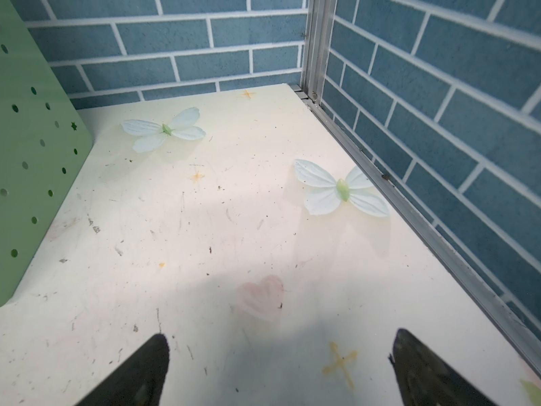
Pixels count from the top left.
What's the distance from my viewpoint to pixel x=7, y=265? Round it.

approximately 7 in

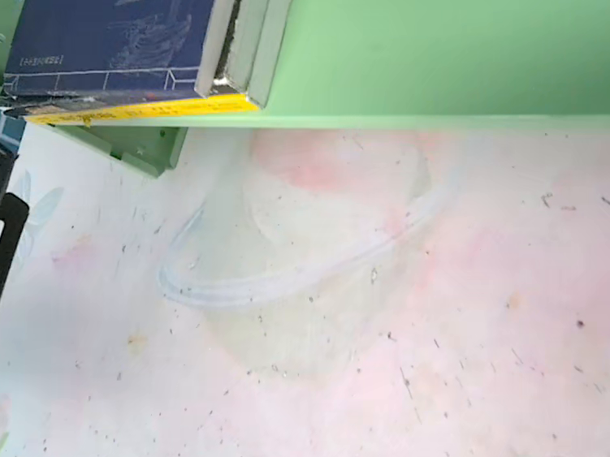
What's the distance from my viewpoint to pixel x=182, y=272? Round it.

approximately 18 in

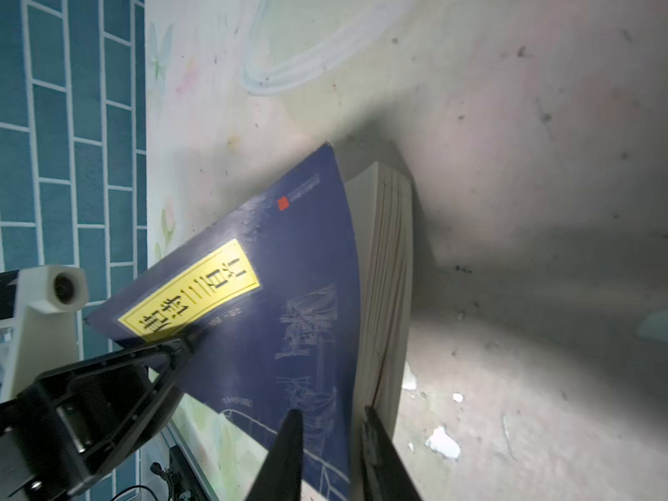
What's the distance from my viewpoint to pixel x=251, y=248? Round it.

approximately 6 in

